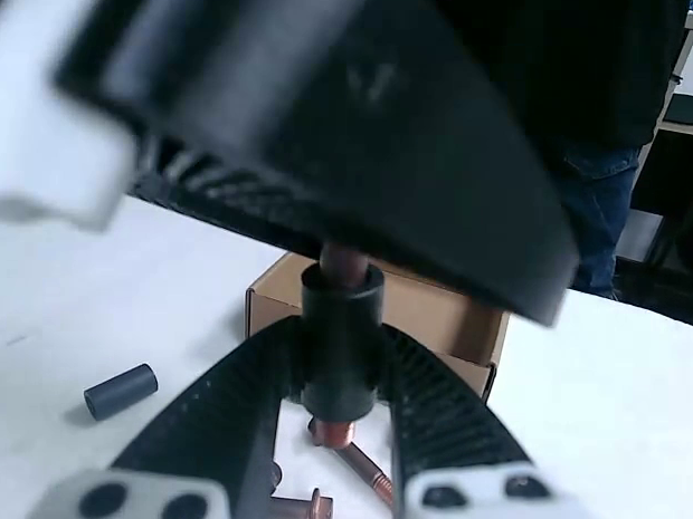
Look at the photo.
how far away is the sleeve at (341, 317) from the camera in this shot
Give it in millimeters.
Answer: 119
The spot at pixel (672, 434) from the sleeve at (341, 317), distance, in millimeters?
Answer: 285
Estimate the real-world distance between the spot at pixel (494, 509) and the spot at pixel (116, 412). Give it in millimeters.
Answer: 246
